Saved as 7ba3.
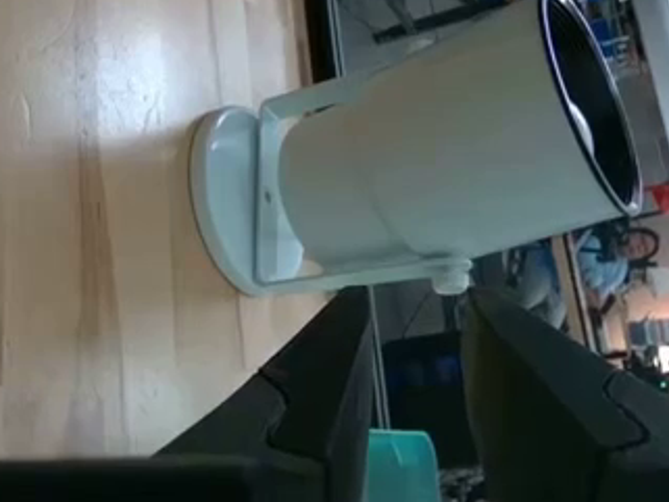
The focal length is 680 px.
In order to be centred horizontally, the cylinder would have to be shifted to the left.
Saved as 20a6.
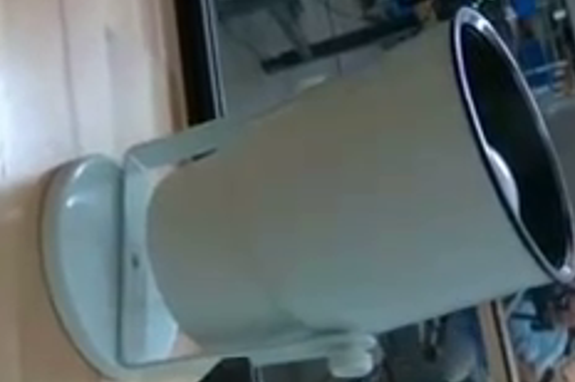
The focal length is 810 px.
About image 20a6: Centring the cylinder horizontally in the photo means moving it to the left.
